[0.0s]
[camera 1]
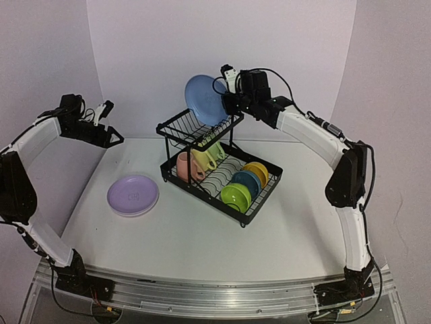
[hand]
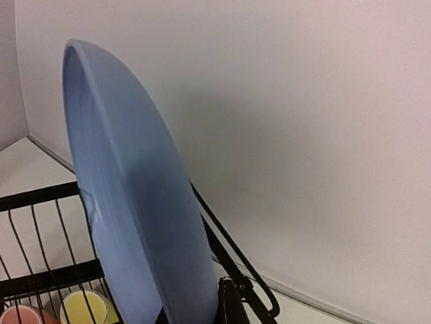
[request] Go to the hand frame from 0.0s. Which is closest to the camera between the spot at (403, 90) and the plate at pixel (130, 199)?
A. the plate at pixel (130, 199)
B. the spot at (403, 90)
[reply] A
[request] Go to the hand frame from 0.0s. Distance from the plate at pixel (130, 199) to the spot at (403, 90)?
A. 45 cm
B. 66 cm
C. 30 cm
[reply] C
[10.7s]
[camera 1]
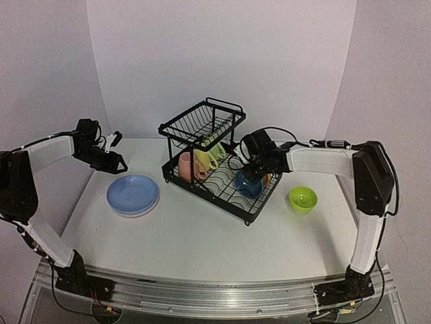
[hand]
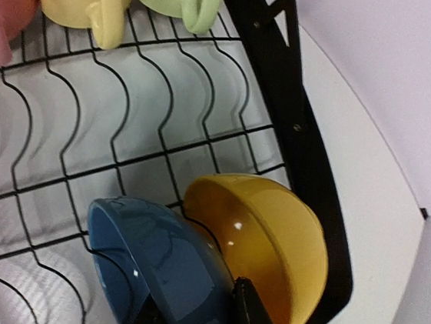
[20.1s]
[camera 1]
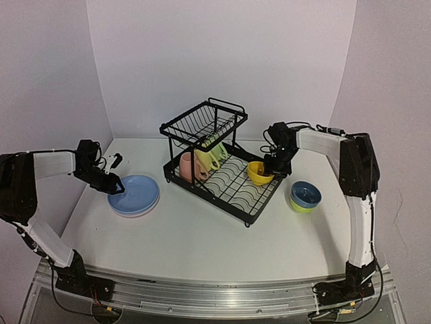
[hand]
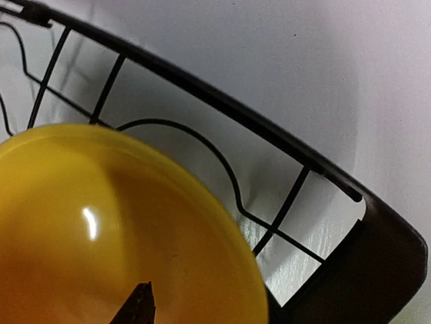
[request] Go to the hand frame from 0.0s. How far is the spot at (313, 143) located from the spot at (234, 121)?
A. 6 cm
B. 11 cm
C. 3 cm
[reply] B
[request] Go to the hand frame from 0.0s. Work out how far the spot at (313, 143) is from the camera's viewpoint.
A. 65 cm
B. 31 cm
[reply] B
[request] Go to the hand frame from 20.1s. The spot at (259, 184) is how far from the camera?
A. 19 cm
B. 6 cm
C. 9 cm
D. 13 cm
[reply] D
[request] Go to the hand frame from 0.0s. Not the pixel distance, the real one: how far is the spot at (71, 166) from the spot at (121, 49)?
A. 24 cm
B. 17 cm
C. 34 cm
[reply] C
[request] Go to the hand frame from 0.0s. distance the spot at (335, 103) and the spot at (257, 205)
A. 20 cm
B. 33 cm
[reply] A
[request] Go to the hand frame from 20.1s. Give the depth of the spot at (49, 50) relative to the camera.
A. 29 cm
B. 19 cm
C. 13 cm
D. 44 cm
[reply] C
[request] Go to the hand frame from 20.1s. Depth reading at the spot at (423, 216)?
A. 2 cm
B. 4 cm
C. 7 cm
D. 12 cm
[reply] D
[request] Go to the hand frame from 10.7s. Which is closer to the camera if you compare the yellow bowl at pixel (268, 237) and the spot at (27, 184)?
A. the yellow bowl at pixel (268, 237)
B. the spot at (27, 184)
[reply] A
